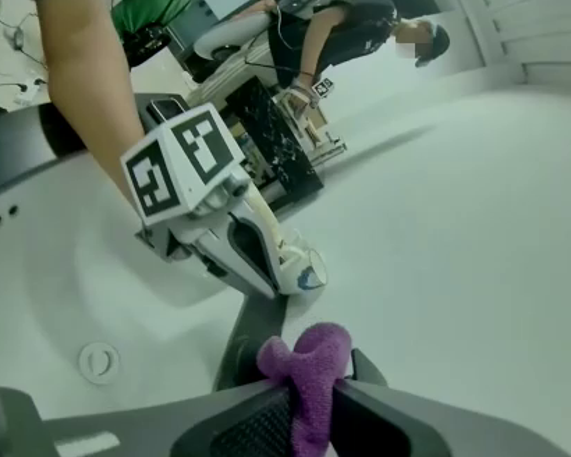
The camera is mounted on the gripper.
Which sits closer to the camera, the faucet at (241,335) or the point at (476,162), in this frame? faucet at (241,335)
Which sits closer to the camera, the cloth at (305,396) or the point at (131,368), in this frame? cloth at (305,396)
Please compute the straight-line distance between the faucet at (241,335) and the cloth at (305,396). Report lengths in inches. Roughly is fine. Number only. 9
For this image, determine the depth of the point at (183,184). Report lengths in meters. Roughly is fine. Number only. 0.15
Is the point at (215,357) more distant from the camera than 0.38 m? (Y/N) N
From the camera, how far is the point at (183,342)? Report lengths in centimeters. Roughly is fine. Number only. 29
